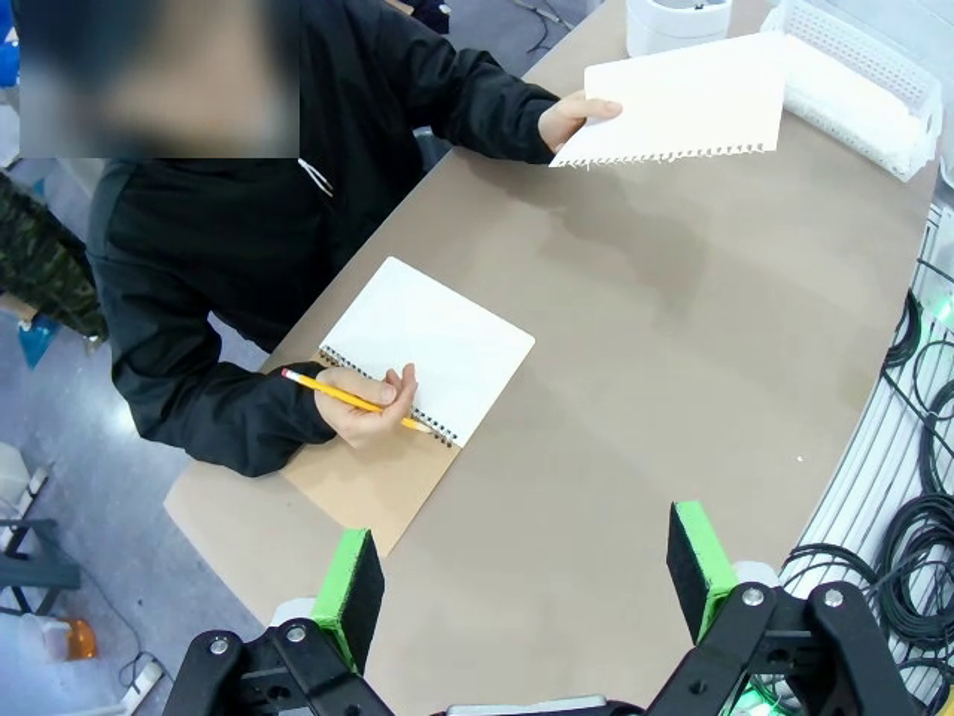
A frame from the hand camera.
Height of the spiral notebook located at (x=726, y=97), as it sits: 24.5 cm.
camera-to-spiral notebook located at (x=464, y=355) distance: 57.9 cm.
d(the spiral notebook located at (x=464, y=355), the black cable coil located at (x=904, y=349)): 63.7 cm.
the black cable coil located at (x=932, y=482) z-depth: 55.2 cm.
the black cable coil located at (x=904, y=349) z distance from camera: 61.1 cm.
